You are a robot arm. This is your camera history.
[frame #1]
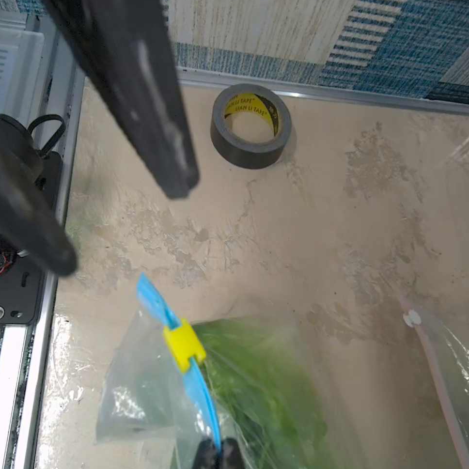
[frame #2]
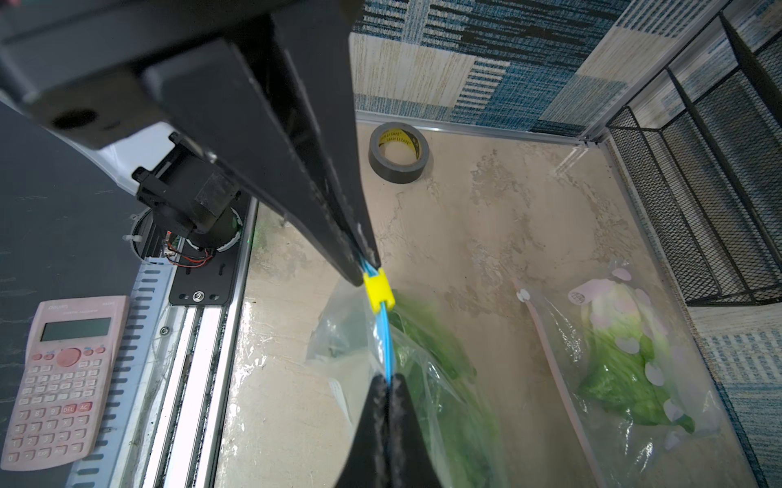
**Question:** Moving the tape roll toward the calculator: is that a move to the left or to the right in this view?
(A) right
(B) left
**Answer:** B

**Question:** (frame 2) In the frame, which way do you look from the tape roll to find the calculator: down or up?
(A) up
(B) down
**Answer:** B

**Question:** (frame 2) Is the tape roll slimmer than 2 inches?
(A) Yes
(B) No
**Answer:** B

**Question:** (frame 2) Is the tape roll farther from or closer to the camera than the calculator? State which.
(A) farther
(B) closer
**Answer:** A

